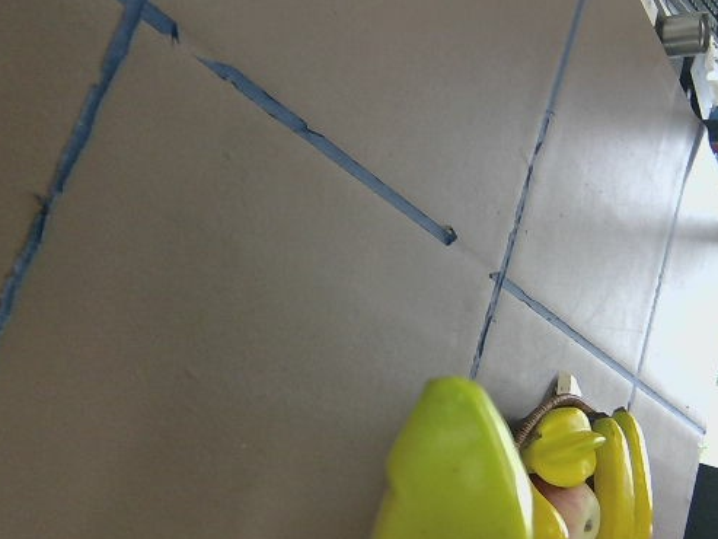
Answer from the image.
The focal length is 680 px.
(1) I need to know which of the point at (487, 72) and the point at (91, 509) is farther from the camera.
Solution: It's the point at (487, 72).
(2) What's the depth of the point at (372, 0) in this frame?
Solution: I'd estimate 46.4 cm.
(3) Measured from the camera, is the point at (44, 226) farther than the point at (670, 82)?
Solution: No.
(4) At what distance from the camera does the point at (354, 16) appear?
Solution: I'd say 45.3 cm.
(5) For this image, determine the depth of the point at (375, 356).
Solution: 50.1 cm from the camera.
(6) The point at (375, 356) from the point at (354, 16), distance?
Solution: Looks like 23.7 cm.
